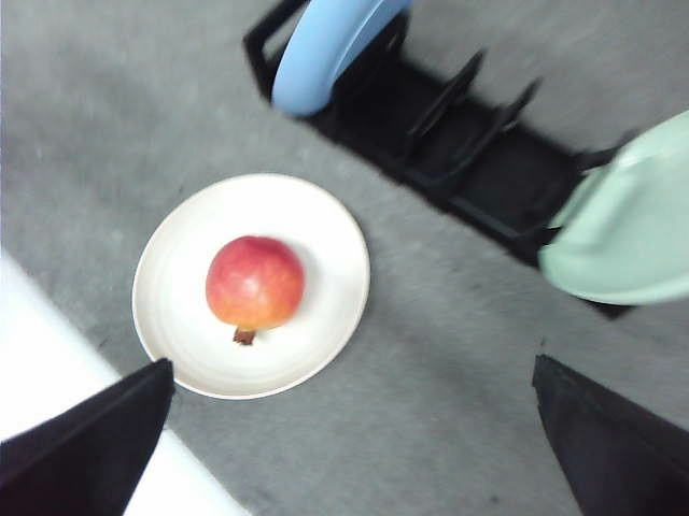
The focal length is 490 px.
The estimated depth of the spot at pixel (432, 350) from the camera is forty-one centimetres.
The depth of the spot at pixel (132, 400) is ten centimetres.
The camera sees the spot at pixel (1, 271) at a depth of forty-six centimetres.
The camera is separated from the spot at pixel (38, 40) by fifty-seven centimetres.
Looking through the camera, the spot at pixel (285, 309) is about thirty-eight centimetres away.
